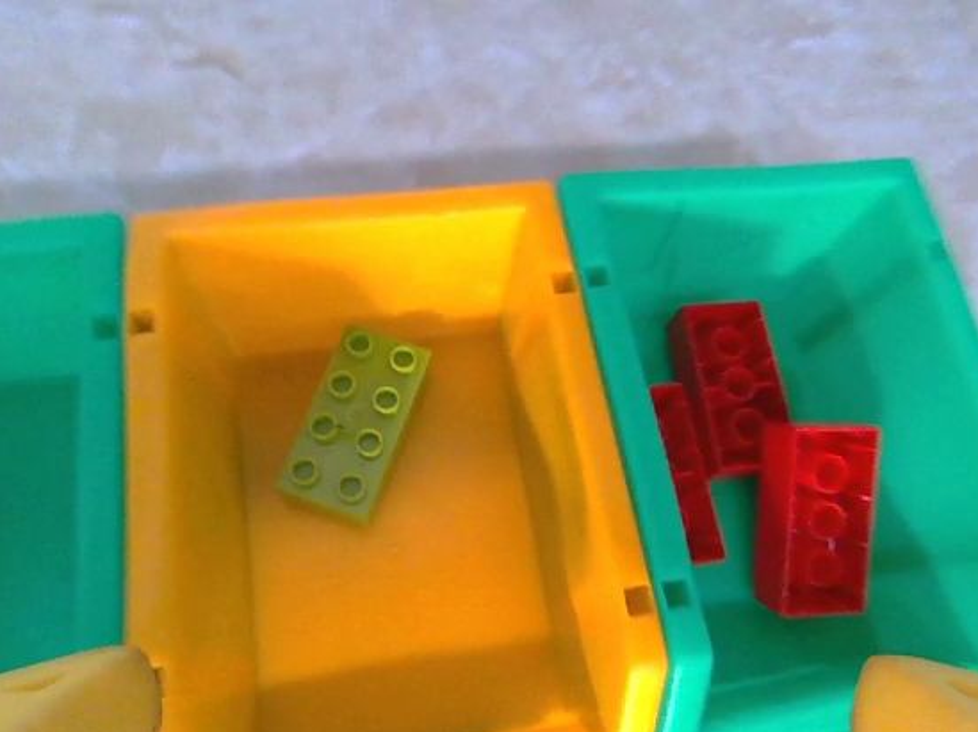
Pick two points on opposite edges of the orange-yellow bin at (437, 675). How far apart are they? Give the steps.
Physical span ~ 12.0 cm
Edge pixels: (129, 546), (627, 499)
Apparent span = sqrt((627 - 129)**2 + (546 - 499)**2) = 500 px
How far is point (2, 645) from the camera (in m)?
0.22
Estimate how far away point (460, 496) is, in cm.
25.2
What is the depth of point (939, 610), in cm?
22.7
